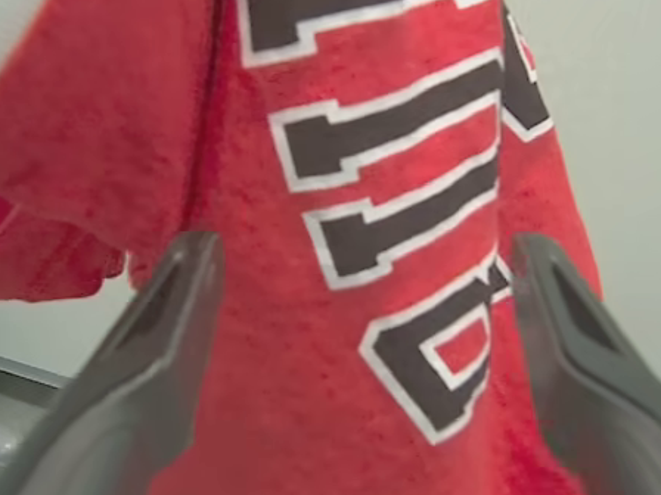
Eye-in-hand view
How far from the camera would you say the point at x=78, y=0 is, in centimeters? 9.5 centimeters
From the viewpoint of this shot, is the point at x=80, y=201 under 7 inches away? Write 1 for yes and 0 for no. 1
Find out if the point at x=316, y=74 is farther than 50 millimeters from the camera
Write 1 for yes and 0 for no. 1
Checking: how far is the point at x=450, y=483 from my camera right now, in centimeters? 12.9 centimeters
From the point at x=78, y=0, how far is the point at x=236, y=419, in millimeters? 71 millimeters
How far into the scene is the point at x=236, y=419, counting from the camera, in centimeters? 12.5 centimeters
